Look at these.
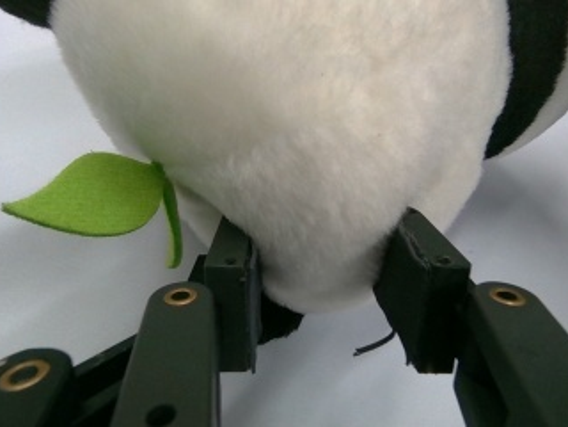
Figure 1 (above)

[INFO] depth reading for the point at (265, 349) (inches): 5.1
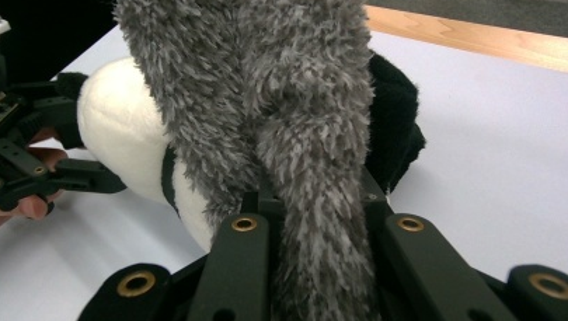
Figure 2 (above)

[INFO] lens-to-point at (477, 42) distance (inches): 12.7
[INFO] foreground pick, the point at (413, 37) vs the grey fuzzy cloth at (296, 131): grey fuzzy cloth at (296, 131)
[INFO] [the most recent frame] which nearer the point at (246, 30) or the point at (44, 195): point at (246, 30)
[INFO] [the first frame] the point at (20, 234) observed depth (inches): 5.1
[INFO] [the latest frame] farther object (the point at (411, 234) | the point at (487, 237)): point at (487, 237)
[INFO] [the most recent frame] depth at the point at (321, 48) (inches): 3.1
